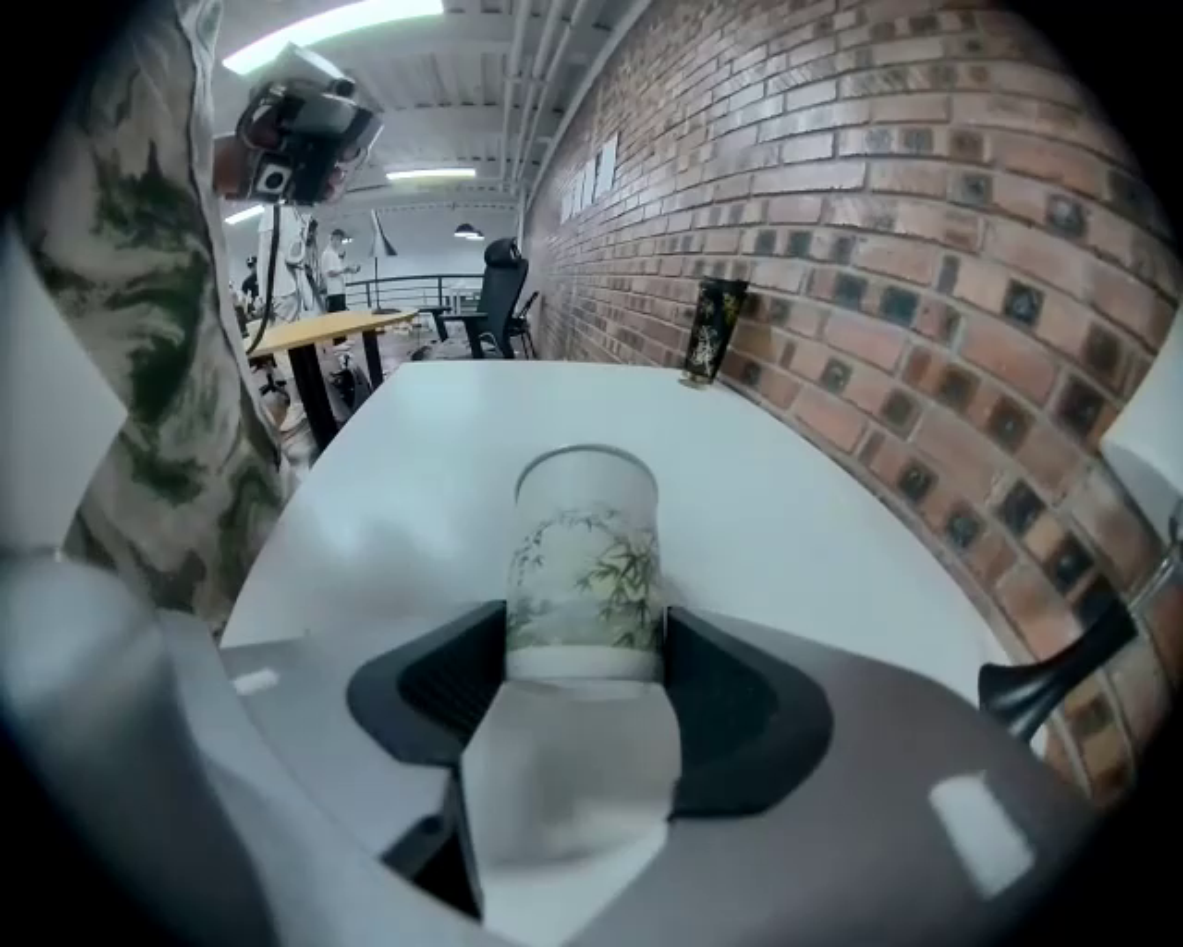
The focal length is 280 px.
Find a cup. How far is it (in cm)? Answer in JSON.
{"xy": [585, 603], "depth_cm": 7.9}
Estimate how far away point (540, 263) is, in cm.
273.2
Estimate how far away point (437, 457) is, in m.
0.22
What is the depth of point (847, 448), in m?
0.31
